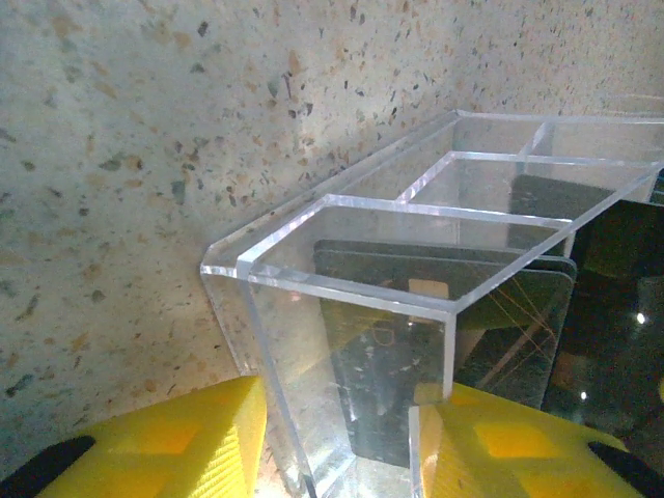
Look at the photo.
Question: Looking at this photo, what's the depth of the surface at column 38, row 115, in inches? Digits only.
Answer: 2.2

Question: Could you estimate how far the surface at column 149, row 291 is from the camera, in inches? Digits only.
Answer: 2.9

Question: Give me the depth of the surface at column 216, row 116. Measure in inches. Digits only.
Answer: 2.9

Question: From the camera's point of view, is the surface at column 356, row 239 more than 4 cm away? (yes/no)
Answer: Yes.

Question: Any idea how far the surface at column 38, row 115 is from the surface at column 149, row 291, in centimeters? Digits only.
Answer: 3.4

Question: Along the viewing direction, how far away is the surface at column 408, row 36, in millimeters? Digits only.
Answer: 103

